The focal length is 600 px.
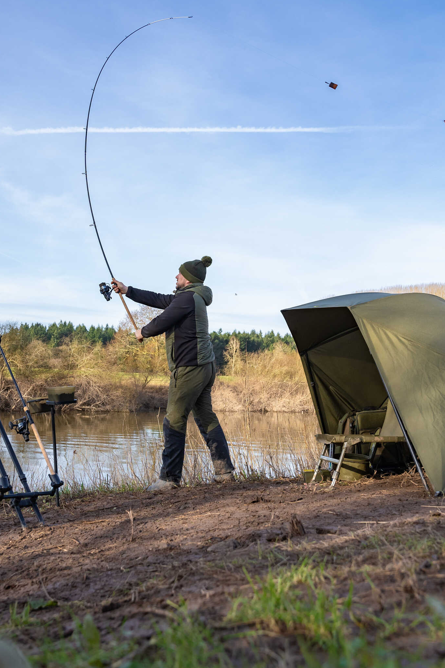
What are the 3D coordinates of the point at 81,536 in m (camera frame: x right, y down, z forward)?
(-1.07, 1.53, 4.55)

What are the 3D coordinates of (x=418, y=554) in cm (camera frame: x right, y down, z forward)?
(87, 98, 276)

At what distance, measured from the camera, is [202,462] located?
918cm

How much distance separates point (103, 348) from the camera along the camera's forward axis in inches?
1075

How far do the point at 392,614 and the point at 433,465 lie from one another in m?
3.94

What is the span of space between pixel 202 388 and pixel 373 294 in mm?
2301

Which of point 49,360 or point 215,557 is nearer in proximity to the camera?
point 215,557

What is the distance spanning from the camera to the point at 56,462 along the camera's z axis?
5.97 meters

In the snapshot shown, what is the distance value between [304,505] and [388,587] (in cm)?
290

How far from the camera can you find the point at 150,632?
2.06 m

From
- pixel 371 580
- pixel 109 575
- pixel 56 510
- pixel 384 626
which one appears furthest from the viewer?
pixel 56 510

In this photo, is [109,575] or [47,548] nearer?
[109,575]

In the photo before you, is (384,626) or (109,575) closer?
(384,626)

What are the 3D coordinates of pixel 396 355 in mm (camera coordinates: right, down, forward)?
(1764, 218, 6226)

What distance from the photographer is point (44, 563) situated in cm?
370

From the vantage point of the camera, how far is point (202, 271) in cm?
735

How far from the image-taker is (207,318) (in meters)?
7.12

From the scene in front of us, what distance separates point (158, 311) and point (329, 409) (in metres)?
19.3

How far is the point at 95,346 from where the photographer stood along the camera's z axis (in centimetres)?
2696

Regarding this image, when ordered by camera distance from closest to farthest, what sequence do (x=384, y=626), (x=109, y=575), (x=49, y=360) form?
(x=384, y=626), (x=109, y=575), (x=49, y=360)

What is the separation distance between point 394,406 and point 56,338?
28235 mm

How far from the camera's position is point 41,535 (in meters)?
4.73

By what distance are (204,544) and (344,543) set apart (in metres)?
0.87
